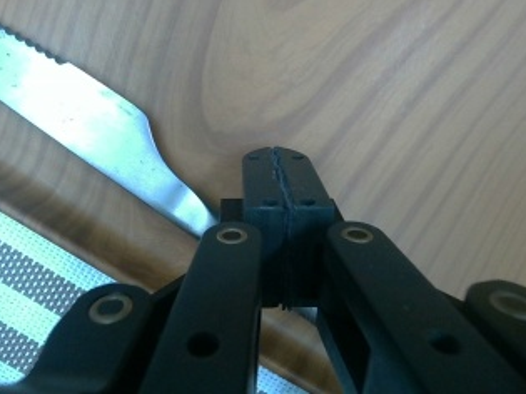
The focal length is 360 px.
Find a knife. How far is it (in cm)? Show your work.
Position in the image: (75, 101)
Opposite edges: (40, 128), (80, 70)
Apparent size = sqrt((80 - 40)**2 + (128 - 70)**2) = 70 px
Physical size ~ 2.0 cm
Depth = focal length * physical size / apparent size = 360 * 2.0 / 70 = 10.3 cm
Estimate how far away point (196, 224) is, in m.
0.110
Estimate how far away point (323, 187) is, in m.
0.085
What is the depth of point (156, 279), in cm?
10.8
